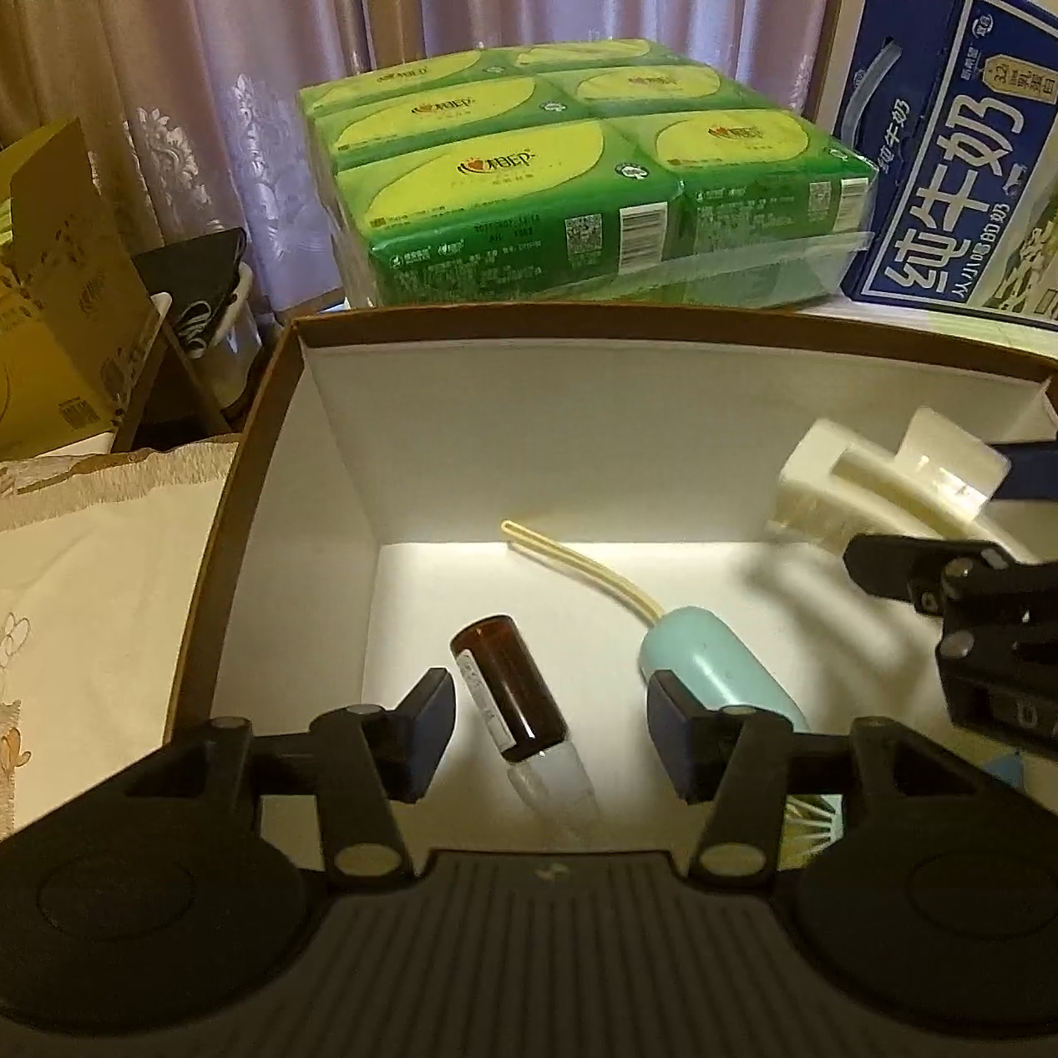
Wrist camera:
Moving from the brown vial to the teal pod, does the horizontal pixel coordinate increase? Yes
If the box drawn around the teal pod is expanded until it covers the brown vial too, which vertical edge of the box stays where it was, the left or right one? Right
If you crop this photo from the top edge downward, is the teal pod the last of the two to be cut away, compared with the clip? Yes
